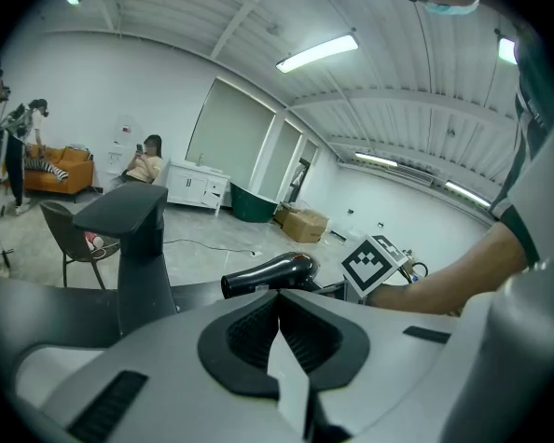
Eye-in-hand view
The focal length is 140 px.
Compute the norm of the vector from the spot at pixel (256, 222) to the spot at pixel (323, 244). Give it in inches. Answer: 67.2
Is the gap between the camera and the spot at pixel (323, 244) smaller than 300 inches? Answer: Yep.
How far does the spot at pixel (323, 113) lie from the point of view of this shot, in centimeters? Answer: 271.0
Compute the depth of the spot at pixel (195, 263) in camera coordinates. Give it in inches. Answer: 48.9
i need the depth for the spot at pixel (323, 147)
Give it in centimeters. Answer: 415.4
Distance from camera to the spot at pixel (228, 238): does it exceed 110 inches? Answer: Nope.
